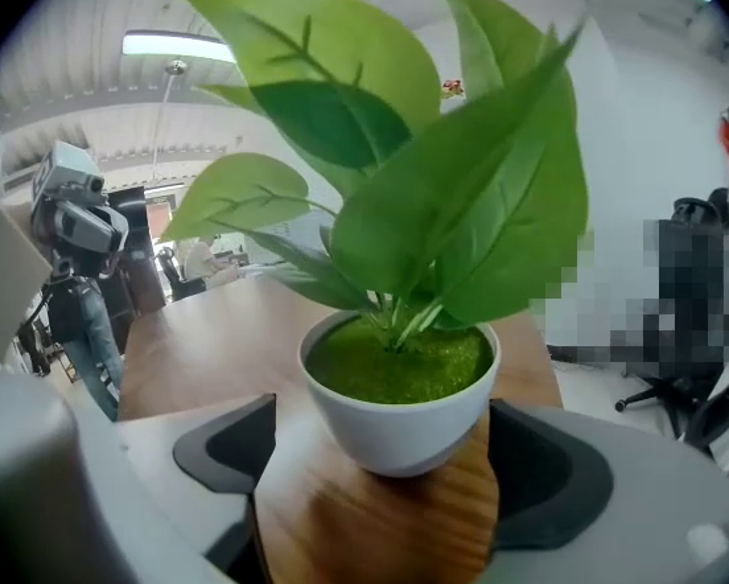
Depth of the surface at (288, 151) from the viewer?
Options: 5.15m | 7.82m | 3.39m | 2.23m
2.23m
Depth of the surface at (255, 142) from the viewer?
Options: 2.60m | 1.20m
2.60m
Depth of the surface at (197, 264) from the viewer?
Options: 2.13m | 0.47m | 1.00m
2.13m
